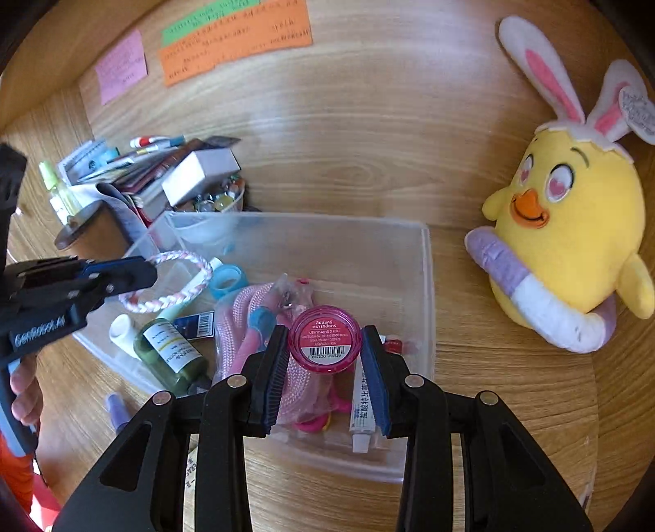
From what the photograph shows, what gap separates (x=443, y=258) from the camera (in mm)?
247

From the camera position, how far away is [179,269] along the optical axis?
0.257 meters

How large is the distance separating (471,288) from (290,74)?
11.06 inches

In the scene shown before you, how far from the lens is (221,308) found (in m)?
0.192

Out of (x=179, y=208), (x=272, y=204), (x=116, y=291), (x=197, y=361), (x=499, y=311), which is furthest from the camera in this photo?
(x=272, y=204)

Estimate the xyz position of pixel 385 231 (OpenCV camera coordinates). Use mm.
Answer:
(46, -30, 182)

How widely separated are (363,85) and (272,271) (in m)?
0.208

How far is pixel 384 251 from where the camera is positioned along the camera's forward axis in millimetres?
194

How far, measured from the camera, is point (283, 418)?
0.443 ft

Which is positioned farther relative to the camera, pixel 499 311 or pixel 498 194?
pixel 498 194

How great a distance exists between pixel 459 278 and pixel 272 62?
294mm

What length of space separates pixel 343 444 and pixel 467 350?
12.0cm

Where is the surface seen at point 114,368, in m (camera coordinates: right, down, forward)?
(-0.191, 0.088, 0.161)

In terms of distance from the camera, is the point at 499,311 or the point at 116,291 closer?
the point at 116,291

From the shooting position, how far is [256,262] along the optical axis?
0.247 metres

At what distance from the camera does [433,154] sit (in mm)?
224

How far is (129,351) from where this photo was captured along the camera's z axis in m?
0.158

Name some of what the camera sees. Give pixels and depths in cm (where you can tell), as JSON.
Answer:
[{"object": "small round pink jar", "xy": [325, 339], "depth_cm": 11.6}, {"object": "white tube", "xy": [362, 405], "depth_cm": 13.6}, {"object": "braided pink-white bracelet", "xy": [172, 282]}, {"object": "green bottle", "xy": [172, 356], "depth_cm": 14.7}, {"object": "clear plastic bin", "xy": [425, 262]}]
